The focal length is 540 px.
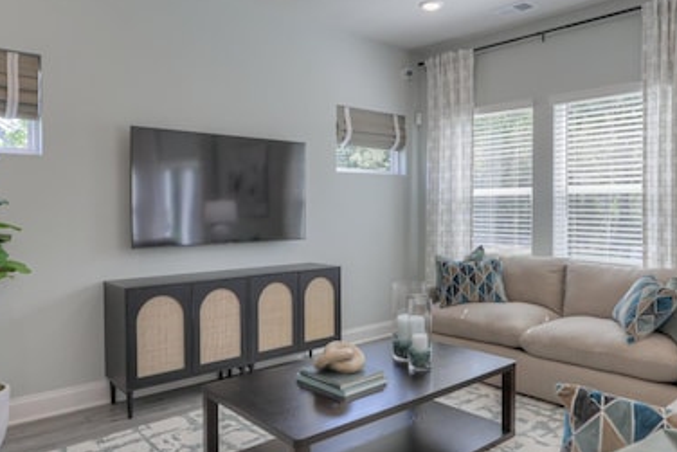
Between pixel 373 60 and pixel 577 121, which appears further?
pixel 373 60

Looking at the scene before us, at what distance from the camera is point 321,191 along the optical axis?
460cm

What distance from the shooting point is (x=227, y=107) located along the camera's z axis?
13.1 feet

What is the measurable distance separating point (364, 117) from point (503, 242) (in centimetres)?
168

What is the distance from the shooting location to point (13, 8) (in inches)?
123

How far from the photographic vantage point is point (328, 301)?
4.11m

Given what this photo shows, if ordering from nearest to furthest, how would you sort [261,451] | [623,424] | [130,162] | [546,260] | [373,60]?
[623,424] < [261,451] < [130,162] < [546,260] < [373,60]

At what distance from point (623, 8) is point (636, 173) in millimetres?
1218

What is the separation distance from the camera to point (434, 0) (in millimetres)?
3971

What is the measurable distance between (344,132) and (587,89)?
6.56 feet

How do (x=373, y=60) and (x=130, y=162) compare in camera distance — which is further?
(x=373, y=60)

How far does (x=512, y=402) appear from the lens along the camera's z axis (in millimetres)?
2728

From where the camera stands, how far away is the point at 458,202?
4.91 metres

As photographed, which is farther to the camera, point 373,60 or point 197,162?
point 373,60

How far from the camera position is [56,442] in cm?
289

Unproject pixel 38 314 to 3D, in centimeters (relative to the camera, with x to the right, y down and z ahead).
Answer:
(-176, 52, 322)

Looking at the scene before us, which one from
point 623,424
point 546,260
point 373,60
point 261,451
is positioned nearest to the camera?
point 623,424

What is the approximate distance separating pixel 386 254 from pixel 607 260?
6.32 feet

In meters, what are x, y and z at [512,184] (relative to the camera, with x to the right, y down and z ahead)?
(1.52, -0.36, 4.63)

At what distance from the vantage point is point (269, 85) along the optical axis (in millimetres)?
4230

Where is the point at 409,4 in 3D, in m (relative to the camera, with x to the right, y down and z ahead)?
(0.54, -1.67, 4.05)

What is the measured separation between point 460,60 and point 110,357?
3750 mm

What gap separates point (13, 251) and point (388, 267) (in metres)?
3.09
